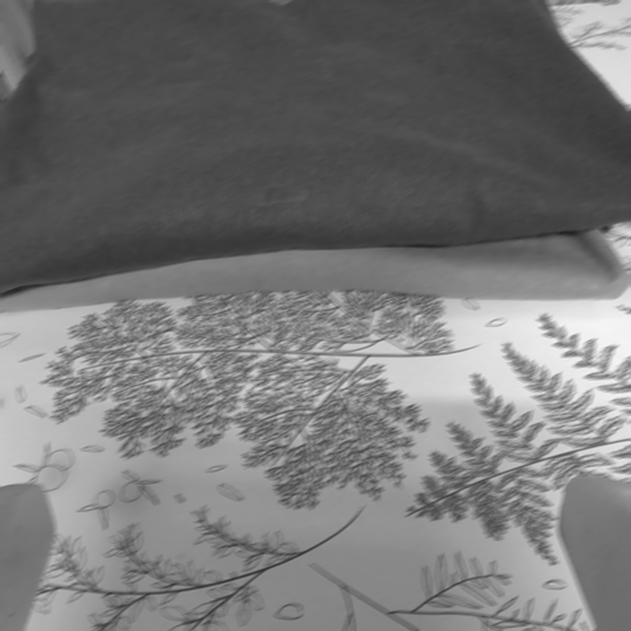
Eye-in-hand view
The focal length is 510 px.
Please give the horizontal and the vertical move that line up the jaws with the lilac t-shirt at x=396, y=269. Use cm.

right by 3.5, then up by 0.5

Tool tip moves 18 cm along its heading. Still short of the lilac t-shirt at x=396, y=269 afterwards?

No.

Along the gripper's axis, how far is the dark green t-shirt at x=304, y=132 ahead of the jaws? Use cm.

13.5

